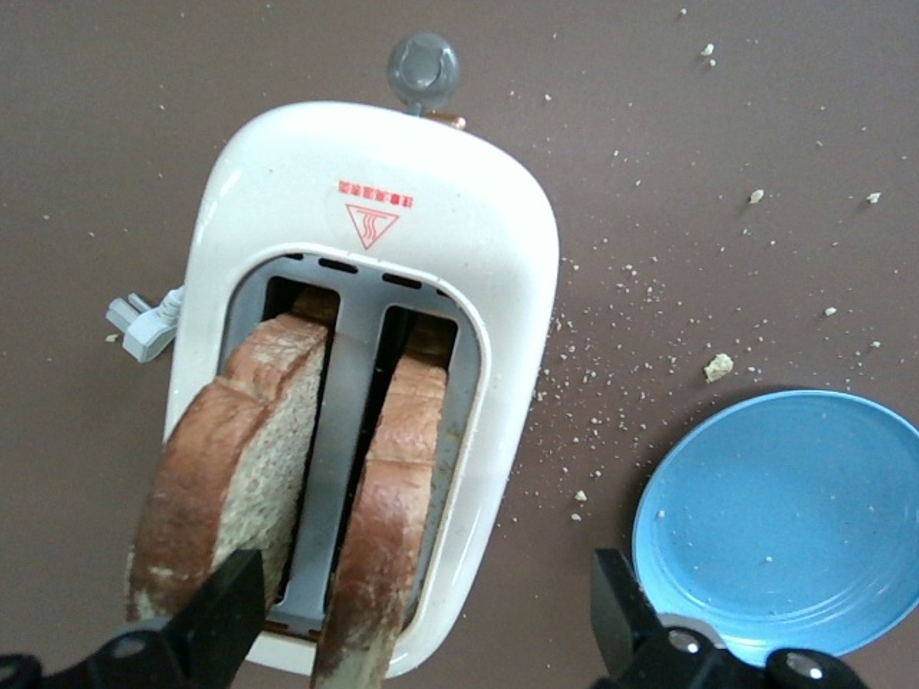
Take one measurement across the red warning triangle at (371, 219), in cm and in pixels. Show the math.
Real span ~ 1.1 cm
Edges: (354, 227), (387, 212)
Apparent span = sqrt((387 - 354)**2 + (227 - 212)**2) = 36 px
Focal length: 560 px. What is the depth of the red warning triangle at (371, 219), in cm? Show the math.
Depth = focal length * real span / apparent span = 560 * 1.1 / 36 = 17.1 cm
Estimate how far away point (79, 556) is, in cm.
39.6
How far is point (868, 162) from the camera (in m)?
0.318
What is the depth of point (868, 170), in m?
0.318
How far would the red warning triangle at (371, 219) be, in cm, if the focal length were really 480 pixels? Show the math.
Depth = focal length * real span / apparent span = 480 * 1.1 / 36 = 14.7 cm
